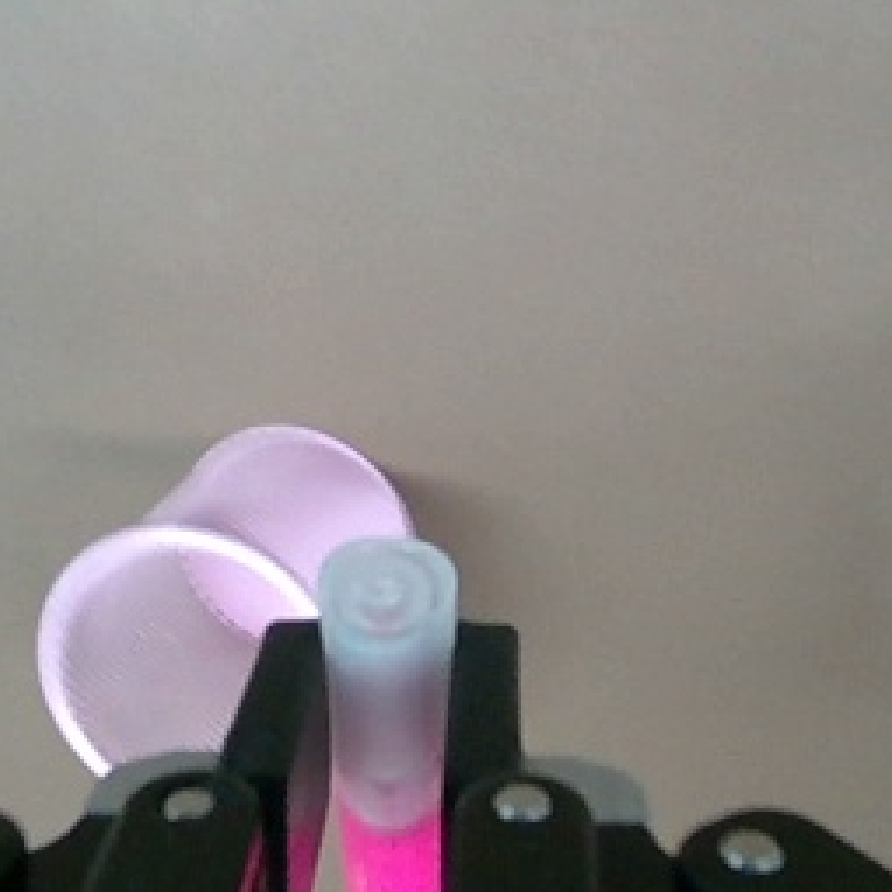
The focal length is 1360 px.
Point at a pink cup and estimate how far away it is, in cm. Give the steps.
Position in the image: (162, 610)
Edges: (67, 732), (351, 447)
Apparent span = sqrt((351 - 67)^2 + (732 - 447)^2) = 402 px
Actual span ≈ 12.3 cm
Depth = focal length * actual span / apparent span = 1360 * 12.3 / 402 = 41.6 cm
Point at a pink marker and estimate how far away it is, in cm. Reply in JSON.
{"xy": [386, 592], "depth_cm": 15.0}
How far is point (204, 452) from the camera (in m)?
0.471
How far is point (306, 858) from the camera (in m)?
0.139
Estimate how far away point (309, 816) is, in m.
0.143
